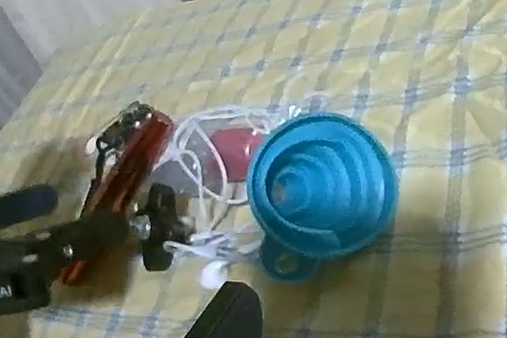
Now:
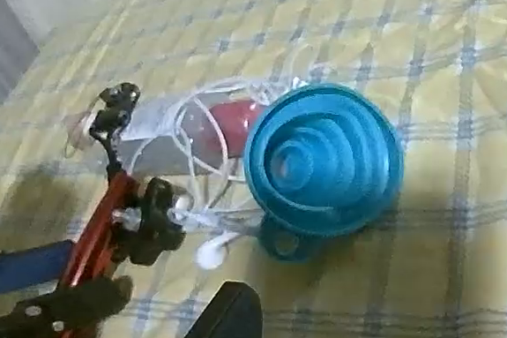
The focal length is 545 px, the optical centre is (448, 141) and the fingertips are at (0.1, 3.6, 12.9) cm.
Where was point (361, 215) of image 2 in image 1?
[357, 238]
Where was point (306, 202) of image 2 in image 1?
[305, 225]
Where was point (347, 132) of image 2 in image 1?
[344, 159]
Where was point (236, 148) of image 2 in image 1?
[238, 174]
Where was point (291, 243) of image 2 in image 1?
[291, 263]
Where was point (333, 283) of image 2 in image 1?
[331, 304]
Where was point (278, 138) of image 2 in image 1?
[278, 165]
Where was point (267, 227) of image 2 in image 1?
[268, 248]
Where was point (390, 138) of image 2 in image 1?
[385, 164]
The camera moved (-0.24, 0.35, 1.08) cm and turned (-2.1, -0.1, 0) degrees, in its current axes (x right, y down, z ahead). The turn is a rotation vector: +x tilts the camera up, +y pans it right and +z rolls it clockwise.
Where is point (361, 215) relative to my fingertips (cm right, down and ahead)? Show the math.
In image 1: (357, 238)
Lens distortion: small
Without the rotation = (357, 238) rotated by (2.1, 0.1, 0) degrees = (359, 217)
Shift in x = 359 − 361 = -2 px, too small to triangulate
Depth by eye ≈ 21.7 cm
Right of the camera = (x − centre x) × depth / focal length = (361 − 448) × 21.7 / 545 = -3.5 cm
Down from the camera = (y − centre y) × depth / focal length = (215 − 141) × 21.7 / 545 = 2.9 cm
Offset = (right, down, depth) − fingertips = (-3.5, 2.9, 21.7) − (0.1, 3.6, 12.9) = (-3.6, -0.7, 8.8) cm
If I closed now, would that point be between the fingertips? no
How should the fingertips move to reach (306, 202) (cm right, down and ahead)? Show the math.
In image 1: (305, 225)
Lens distortion: small
Without the rotation = (305, 225) rotated by (2.1, 0.1, 0) degrees = (307, 205)
Shift in y = 205 − 202 = 3 px, too small to triangulate
Depth by eye ≈ 20.9 cm
Right of the camera ≈ -5.6 cm
Down from the camera ≈ 2.4 cm
Offset = (right, down, depth) − fingertips = (-5.6, 2.4, 20.9) − (0.1, 3.6, 12.9) = (-5.7, -1.2, 8.0) cm
If I closed now, would that point be between the fingertips? no
